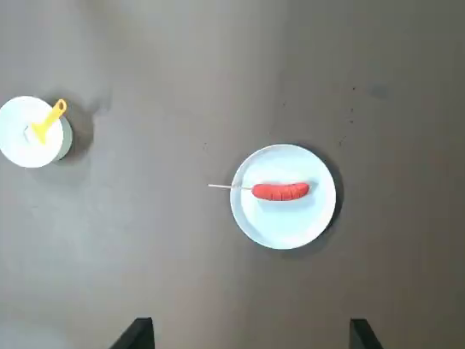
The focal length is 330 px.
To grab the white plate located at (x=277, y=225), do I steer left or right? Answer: Right
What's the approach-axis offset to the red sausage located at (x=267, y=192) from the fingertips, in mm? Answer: About 417 millimetres
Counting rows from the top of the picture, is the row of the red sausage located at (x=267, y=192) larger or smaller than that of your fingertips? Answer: Smaller
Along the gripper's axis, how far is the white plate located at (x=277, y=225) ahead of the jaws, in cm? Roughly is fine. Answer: About 44 centimetres
